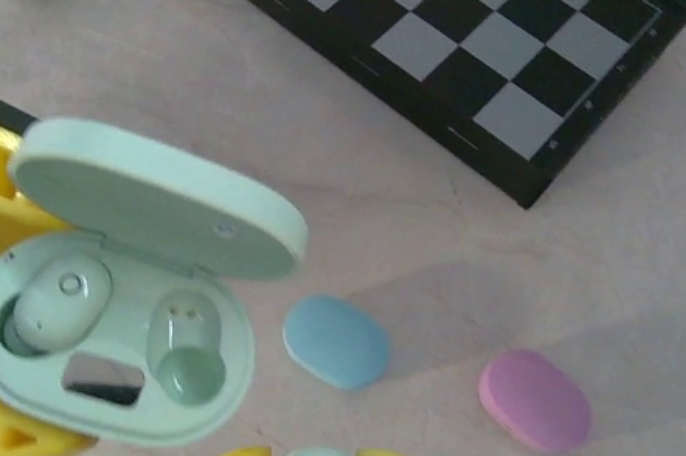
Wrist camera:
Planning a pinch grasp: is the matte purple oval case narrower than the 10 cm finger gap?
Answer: Yes.
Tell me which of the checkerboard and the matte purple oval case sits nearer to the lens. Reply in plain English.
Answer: The matte purple oval case is closest.
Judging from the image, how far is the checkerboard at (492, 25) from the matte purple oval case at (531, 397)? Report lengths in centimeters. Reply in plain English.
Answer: It's about 23.6 cm.
